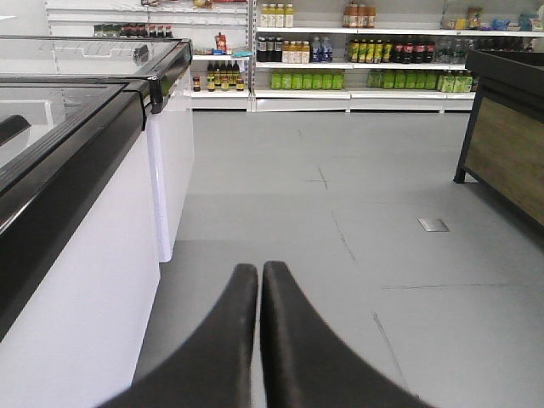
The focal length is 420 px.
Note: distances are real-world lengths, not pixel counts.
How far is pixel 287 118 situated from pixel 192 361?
3.64 metres

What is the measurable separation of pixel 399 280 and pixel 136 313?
43.97 inches

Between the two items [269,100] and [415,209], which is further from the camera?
[269,100]

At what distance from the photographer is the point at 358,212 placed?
2.12 m

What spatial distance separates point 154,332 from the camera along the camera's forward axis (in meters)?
1.35

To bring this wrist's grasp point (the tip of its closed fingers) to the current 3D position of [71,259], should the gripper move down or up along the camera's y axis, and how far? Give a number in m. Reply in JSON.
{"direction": "down", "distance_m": 0.060}

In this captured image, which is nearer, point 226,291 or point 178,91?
point 226,291

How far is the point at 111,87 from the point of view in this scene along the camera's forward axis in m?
0.86

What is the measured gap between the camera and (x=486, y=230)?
6.517ft

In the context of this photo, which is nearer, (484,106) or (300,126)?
(484,106)

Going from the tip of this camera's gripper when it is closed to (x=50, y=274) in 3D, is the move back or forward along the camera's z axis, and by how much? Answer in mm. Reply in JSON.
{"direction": "forward", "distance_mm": 334}

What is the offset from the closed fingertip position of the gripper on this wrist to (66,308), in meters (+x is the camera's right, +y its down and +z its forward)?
(-0.231, 0.115, 0.380)

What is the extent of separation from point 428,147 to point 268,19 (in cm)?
170.8

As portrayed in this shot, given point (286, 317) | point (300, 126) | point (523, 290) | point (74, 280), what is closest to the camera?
point (286, 317)

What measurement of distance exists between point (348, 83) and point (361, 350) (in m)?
3.18

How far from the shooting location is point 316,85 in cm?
394.6

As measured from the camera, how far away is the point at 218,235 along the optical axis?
1.89m

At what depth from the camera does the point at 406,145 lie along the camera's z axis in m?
3.08

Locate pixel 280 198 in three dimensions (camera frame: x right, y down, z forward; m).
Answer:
(0.104, 0.068, 2.250)

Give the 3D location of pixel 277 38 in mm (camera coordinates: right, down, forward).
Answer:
(143, -1324, 3785)

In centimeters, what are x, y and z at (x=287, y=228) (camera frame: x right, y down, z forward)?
(12.3, 19.9, 196.6)

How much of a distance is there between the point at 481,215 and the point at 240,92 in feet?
7.72

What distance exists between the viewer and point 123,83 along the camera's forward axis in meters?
0.88

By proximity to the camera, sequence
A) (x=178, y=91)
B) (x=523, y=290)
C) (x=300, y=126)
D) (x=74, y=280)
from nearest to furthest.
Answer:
(x=74, y=280) < (x=178, y=91) < (x=523, y=290) < (x=300, y=126)

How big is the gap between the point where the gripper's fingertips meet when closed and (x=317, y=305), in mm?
1436

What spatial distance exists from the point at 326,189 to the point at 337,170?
0.30 m

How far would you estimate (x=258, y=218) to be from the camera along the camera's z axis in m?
2.05
